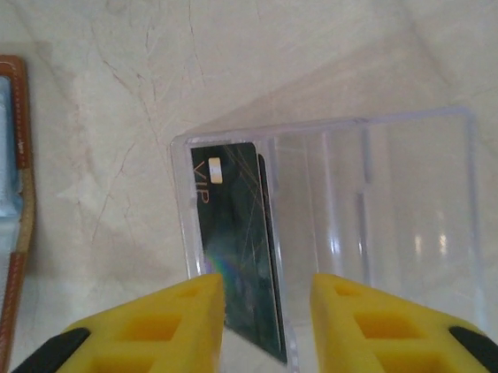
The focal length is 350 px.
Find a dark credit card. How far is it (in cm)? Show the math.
Position in the image: (233, 198)
Edges: (226, 145), (248, 340)
Size in the image = sqrt((248 - 226)**2 + (340 - 145)**2) = 196 px
Real size ~ 8.8 cm
Distance from the camera = focal length * real size / size in the image = 350 * 8.8 / 196 = 15.7 cm
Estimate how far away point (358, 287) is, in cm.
8.0
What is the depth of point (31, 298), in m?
0.187
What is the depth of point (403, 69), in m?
0.174
